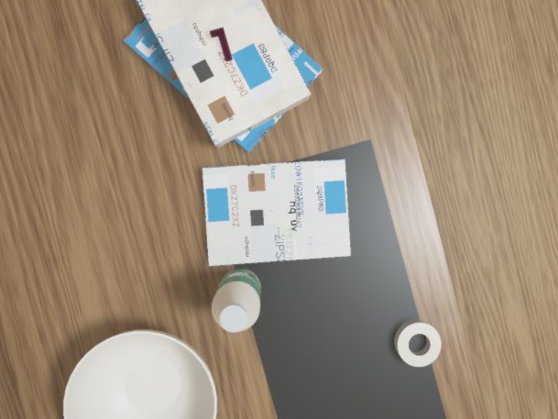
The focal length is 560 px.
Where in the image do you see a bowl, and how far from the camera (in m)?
(140, 402), 0.808 m

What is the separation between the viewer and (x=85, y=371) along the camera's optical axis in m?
0.758

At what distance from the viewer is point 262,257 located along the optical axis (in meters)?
0.787

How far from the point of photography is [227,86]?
0.728 m

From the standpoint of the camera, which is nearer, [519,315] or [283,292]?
[283,292]

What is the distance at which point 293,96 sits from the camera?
0.731 m

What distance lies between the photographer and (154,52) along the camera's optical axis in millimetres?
772

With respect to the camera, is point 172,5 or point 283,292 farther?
point 283,292

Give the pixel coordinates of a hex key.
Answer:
(223, 42)

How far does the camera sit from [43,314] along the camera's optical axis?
80.3 cm

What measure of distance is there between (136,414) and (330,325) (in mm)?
300

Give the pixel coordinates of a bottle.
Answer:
(237, 301)

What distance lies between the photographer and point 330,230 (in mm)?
788

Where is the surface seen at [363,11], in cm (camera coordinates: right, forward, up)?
(12.1, 79.4, 28.5)

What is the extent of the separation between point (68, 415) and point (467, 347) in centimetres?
55.7

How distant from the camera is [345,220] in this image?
2.584ft

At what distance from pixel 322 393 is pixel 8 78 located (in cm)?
62.7

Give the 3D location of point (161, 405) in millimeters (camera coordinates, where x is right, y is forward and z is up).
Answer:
(-166, 809, -278)

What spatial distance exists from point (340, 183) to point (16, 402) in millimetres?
1084
